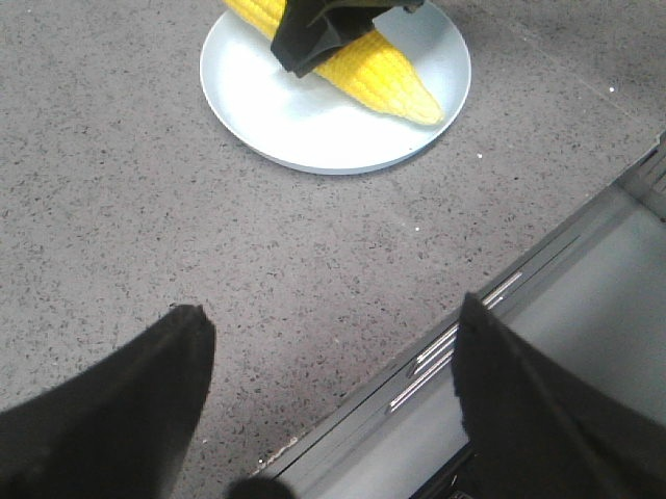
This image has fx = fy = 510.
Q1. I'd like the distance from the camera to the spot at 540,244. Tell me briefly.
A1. Approximately 0.314 metres.

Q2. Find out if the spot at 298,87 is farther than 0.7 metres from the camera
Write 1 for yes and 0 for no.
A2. 0

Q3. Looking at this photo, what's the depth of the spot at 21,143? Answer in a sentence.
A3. The camera is 0.335 metres from the spot at 21,143.

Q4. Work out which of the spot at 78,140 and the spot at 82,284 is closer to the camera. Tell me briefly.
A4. The spot at 82,284, it seems.

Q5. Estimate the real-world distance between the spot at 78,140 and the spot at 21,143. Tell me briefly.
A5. Looks like 0.036 metres.

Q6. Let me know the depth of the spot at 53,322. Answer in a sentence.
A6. It's roughly 0.277 metres from the lens.

